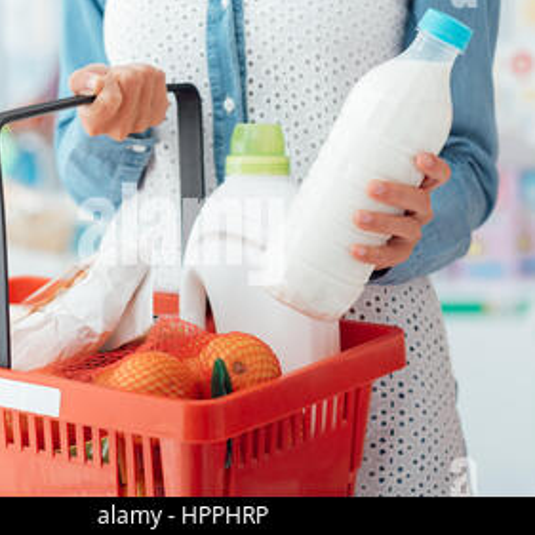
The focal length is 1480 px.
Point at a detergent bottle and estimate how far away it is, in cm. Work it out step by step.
Position in the image: (242, 254)
Opposite edges: (237, 128), (284, 372)
Size in the image = sqrt((284 - 237)^2 + (372 - 128)^2) = 248 px
Actual size ≈ 19.1 cm
Distance = focal length * actual size / size in the image = 1480 * 19.1 / 248 = 114.0 cm
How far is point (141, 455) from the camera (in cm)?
105.2
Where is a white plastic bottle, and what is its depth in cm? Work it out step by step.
Position in the image: (364, 158)
Opposite edges: (292, 303), (452, 18)
Size in the image = sqrt((452 - 292)^2 + (303 - 18)^2) = 327 px
Actual size ≈ 23.1 cm
Distance = focal length * actual size / size in the image = 1480 * 23.1 / 327 = 104.6 cm
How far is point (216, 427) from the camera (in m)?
0.99
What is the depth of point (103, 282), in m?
1.21
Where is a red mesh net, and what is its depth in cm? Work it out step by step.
Position in the image: (153, 341)
Opposite edges: (48, 372), (212, 334)
Size in the image = sqrt((212 - 48)^2 + (372 - 334)^2) = 168 px
Actual size ≈ 13.2 cm
Distance = focal length * actual size / size in the image = 1480 * 13.2 / 168 = 116.3 cm
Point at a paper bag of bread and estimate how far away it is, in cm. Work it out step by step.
Position in the image: (84, 307)
Opposite edges: (14, 358), (143, 263)
Size in the image = sqrt((143 - 14)^2 + (358 - 263)^2) = 160 px
Actual size ≈ 13.1 cm
Distance = focal length * actual size / size in the image = 1480 * 13.1 / 160 = 121.2 cm
